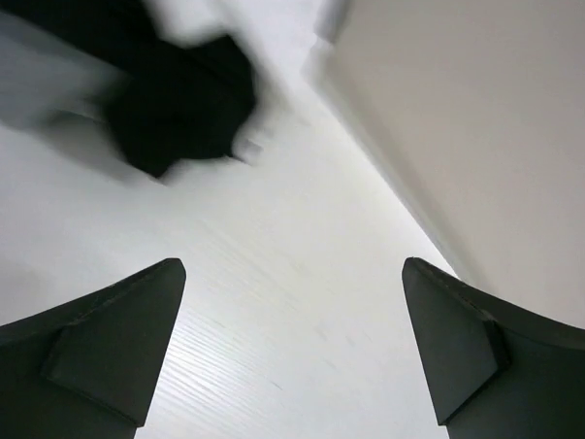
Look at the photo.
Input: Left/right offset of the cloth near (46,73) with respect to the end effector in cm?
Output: 12.8 centimeters left
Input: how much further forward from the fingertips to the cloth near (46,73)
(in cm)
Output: 10.0 centimeters
